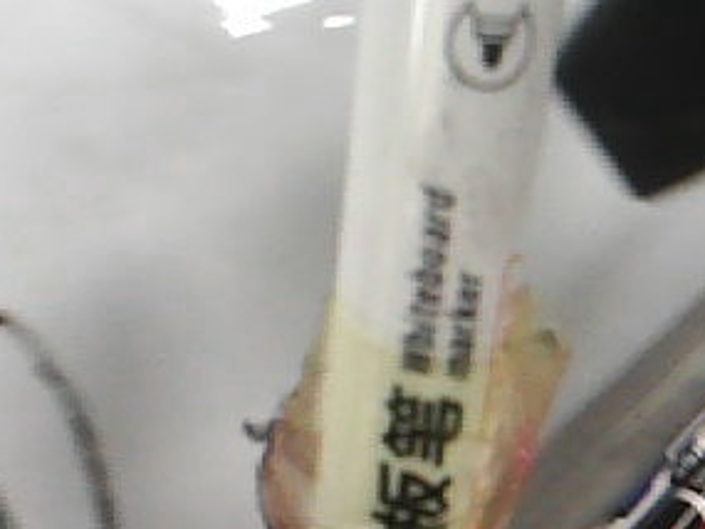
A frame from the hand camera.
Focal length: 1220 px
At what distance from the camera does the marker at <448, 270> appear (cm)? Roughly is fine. 9cm
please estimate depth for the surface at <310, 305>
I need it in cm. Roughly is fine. 20cm
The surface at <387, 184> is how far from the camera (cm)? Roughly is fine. 9cm
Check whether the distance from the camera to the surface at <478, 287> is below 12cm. Yep
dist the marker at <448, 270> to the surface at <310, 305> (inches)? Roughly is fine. 4in
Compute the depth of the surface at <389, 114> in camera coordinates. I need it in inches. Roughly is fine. 4in
